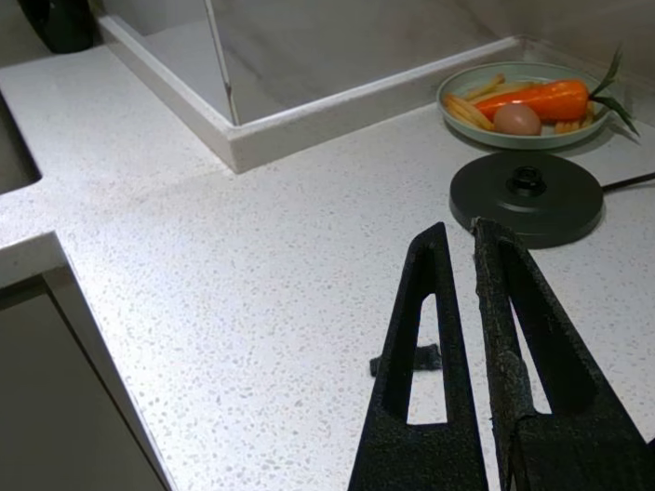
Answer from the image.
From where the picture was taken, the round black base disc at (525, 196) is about 51.3 centimetres away.
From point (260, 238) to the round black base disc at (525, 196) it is 23.6 centimetres.
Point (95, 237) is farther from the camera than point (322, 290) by 9.6 centimetres.
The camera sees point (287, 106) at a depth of 64.0 centimetres.
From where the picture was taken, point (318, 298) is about 47.4 centimetres away.
